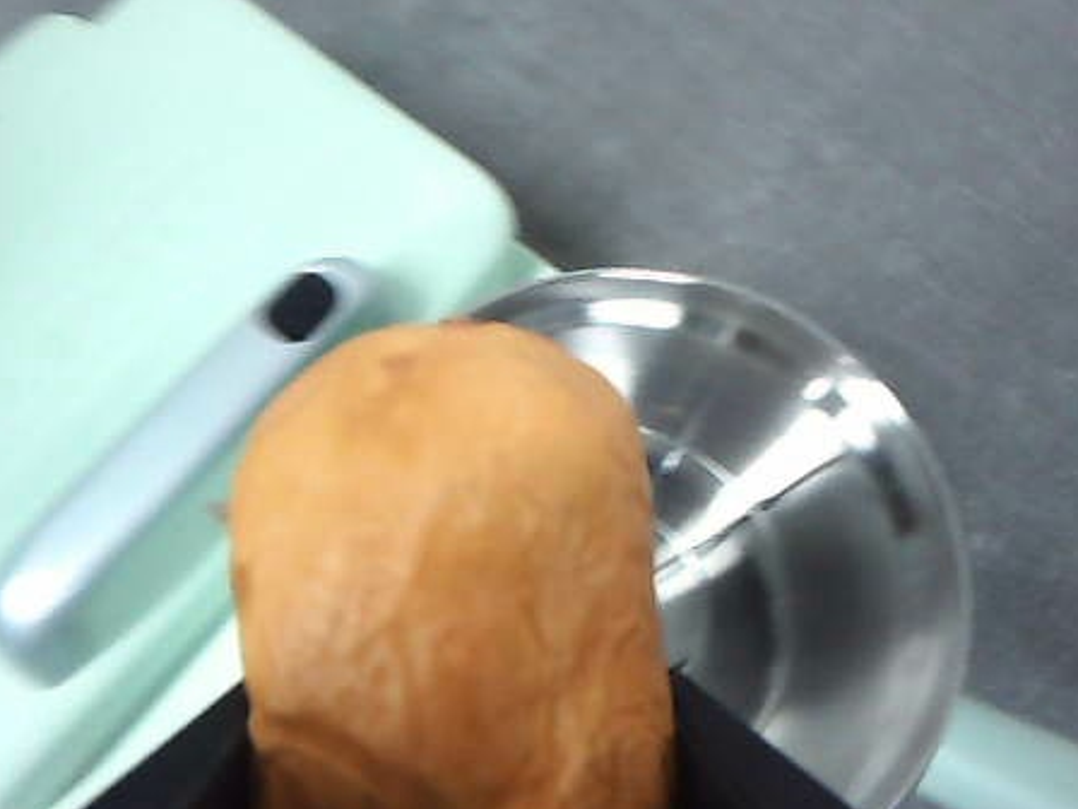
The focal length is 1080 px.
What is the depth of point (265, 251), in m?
0.34
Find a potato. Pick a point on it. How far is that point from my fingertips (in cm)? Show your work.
Where the fingertips would meet: at (465, 711), depth ~ 12.3 cm
Potato: at (458, 672), depth ~ 9.0 cm
Ahead = object depth - fingertip depth = 9.0 - 12.3 = -3.3 cm
Right of the fingertips ~ -0.1 cm
Down from the fingertips ~ -1.1 cm
Total distance = sqrt(ahead**2 + right**2 + down**2) = sqrt((-3.3)**2 + (-0.1)**2 + (-1.1)**2) = 3.5 cm
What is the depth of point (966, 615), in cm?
25.1
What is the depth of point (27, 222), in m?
0.34
